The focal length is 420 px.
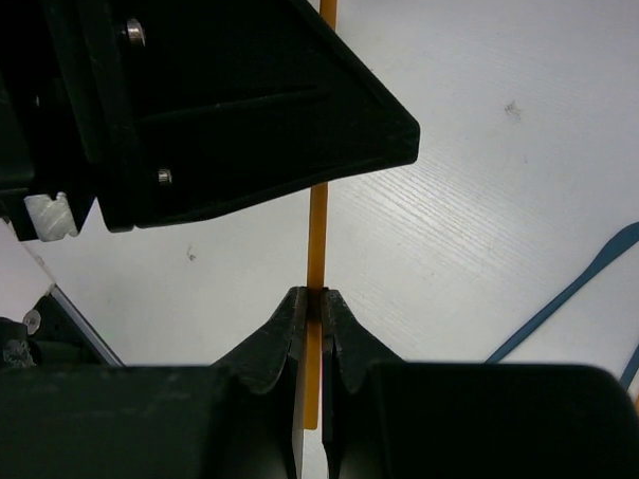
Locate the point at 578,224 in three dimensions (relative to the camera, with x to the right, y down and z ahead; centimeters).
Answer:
(21.4, -1.2, 34.5)

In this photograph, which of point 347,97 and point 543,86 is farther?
point 543,86

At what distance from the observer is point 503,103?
39.2cm

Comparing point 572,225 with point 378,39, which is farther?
point 378,39

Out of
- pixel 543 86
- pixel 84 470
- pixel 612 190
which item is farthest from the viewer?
pixel 543 86

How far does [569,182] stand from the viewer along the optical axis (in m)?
0.35

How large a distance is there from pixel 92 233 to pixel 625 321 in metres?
0.56

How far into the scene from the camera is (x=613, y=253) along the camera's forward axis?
1.087ft

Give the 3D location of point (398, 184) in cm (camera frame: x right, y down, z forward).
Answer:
(7.6, -5.3, 40.3)

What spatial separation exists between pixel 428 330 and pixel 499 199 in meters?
0.13

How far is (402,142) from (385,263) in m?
0.27

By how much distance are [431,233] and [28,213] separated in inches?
13.35

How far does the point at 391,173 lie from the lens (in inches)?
16.06

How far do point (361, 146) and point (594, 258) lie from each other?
0.30m

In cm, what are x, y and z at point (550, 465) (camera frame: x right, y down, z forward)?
(1.6, 1.6, 2.9)

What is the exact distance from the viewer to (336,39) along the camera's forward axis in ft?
0.33

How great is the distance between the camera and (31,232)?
0.09 meters

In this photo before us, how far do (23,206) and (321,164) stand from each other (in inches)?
2.73

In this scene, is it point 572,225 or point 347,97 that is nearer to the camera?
point 347,97

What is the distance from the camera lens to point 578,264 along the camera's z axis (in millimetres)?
337

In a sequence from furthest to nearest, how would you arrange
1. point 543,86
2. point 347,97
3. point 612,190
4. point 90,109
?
point 543,86 → point 612,190 → point 347,97 → point 90,109

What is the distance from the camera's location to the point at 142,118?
0.299 ft

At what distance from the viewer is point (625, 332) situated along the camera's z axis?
31.5 cm
